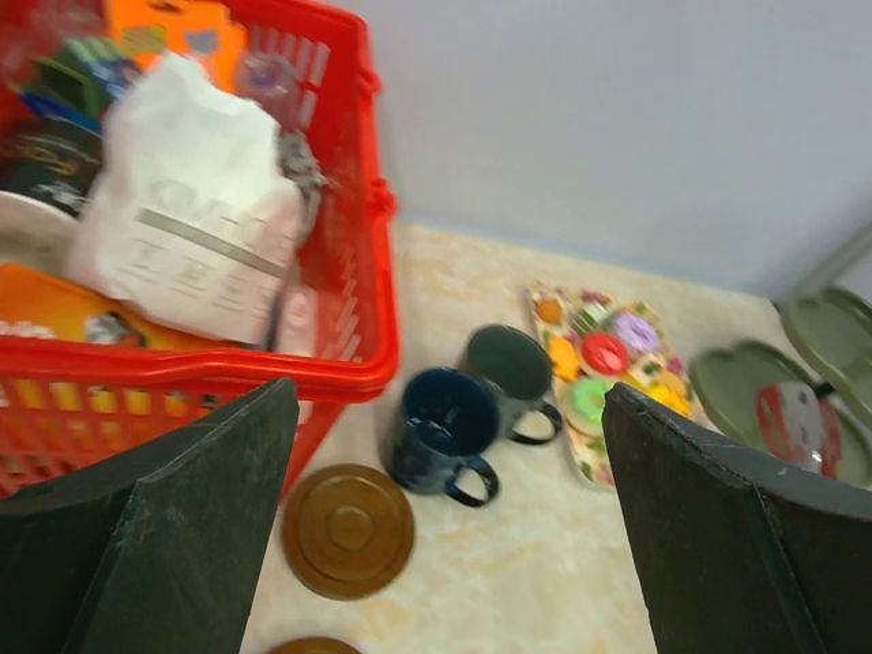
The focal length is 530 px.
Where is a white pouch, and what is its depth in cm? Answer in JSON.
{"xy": [185, 237], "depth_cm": 31.7}
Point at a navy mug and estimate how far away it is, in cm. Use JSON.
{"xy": [446, 423], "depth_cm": 51.1}
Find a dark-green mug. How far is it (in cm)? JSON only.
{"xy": [512, 367], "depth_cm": 53.9}
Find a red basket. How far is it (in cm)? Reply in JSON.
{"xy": [59, 428], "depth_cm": 27.2}
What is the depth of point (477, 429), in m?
0.477
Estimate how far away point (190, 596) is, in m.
0.092
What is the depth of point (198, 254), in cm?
32.2
